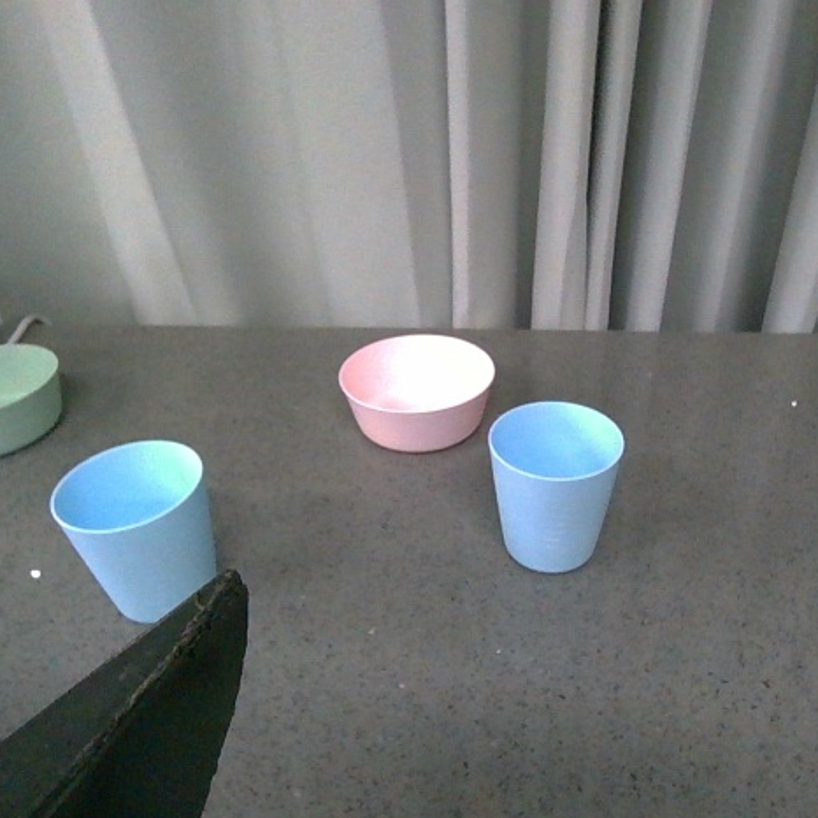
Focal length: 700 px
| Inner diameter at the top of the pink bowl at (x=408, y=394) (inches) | 4.4 |
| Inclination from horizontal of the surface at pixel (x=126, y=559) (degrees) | 81 |
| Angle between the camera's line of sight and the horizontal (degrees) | 32 |
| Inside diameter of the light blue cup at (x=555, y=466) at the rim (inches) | 2.9 |
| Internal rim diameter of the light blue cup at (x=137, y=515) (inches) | 2.7 |
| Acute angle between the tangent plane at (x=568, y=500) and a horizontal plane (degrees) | 81 |
